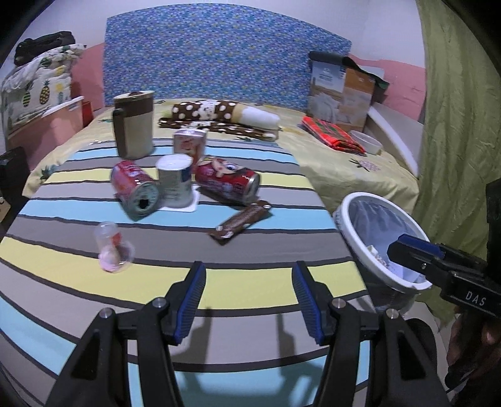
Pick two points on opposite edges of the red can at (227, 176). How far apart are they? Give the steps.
Real size ≈ 4.7 cm
Endpoints: (220, 195), (233, 163)
Size in pixels = √((233 − 220)² + (195 − 163)²) = 35 px
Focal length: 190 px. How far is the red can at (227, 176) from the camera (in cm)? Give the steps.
Distance = focal length × real size ÷ size in pixels = 190 × 4.7 ÷ 35 = 25.5 cm
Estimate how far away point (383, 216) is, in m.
0.369
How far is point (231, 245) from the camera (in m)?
0.217
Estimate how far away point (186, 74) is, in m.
1.044
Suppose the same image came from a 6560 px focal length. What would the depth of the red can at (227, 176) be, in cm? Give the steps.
Distance = focal length × real size ÷ size in pixels = 6560 × 4.7 ÷ 35 = 880.9 cm
